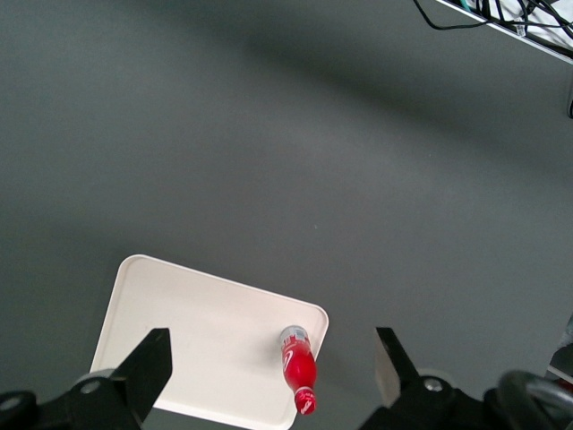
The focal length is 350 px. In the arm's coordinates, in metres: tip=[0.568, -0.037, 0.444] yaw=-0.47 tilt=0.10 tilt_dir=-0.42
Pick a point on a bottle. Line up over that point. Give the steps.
Bottle: pixel (298, 367)
Where the gripper would land: (260, 214)
Offset right in the image ≈ 0.047 m
Offset up in the image ≈ -0.212 m
Image right, in the arm's axes = (cos(yaw), sin(yaw)) = (cos(-0.47), sin(-0.47)) = (0.892, -0.453)
Image up, in the arm's axes = (-sin(yaw), cos(yaw)) = (0.453, 0.892)
Move = offset right * image right + offset up * image up = 0.047 * (0.892, -0.453) + (-0.212) * (0.453, 0.892) = (-0.054, -0.210) m
Target = tip + move = (0.568, -0.037) + (-0.054, -0.210) = (0.514, -0.247) m
Length of the move = sqrt((-0.054)^2 + (-0.210)^2) = 0.217 m
Lined up already (within 0.02 m)? 0.217 >= 0.02, so no
